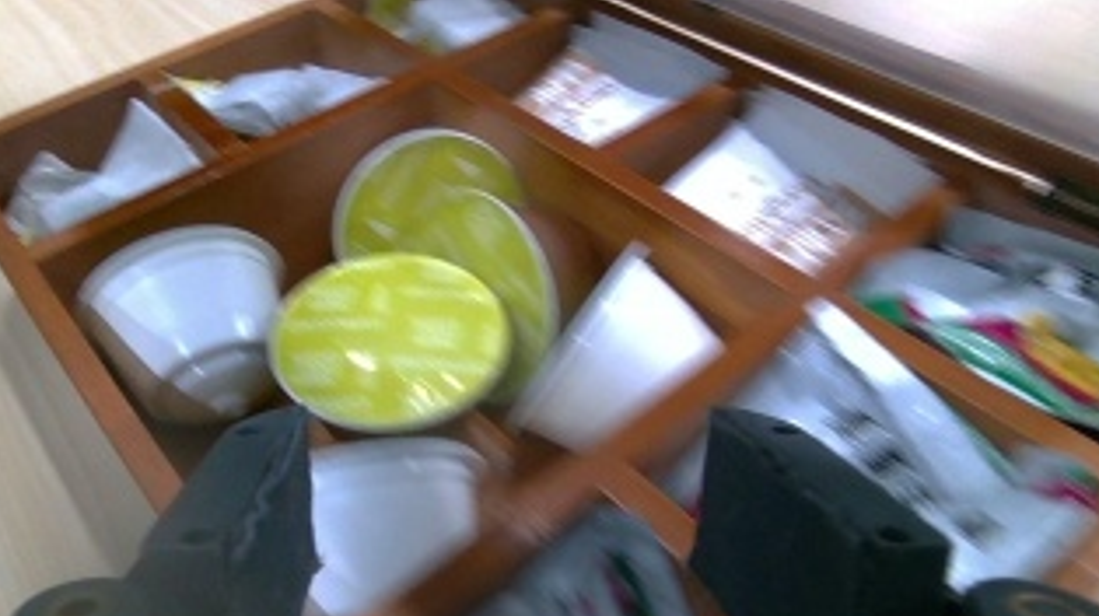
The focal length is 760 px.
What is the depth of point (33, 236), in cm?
21.3
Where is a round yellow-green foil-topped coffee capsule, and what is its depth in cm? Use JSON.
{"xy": [393, 323], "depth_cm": 17.6}
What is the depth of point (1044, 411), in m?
0.140
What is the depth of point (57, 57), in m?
0.351
